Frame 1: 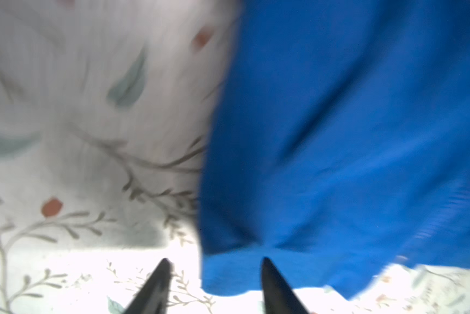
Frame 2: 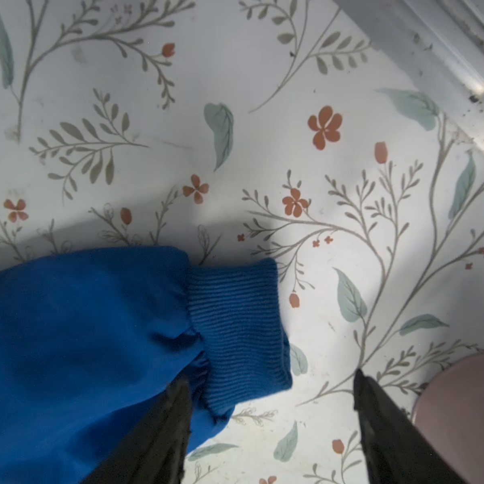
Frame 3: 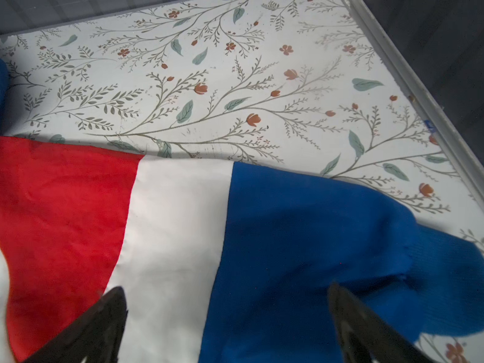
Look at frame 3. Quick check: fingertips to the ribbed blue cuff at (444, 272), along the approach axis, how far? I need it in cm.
About 3.9 centimetres

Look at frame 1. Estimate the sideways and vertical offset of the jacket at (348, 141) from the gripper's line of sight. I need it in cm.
6.5 centimetres to the right, then 5.7 centimetres up

